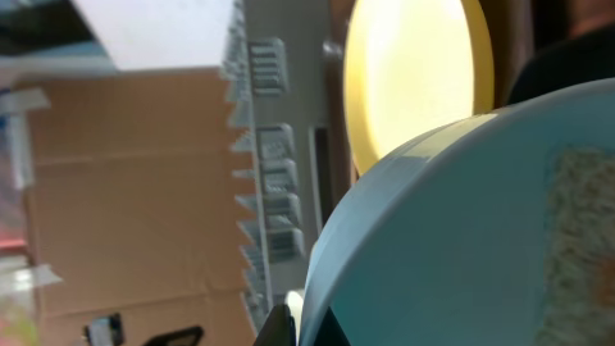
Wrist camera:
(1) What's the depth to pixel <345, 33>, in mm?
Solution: 421 mm
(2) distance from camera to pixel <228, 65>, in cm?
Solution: 71.9 cm
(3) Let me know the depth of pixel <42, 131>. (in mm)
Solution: 1111 mm
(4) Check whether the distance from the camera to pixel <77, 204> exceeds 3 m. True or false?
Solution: false
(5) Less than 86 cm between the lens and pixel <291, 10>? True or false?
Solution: true
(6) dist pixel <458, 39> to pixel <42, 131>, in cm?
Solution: 119.3 cm
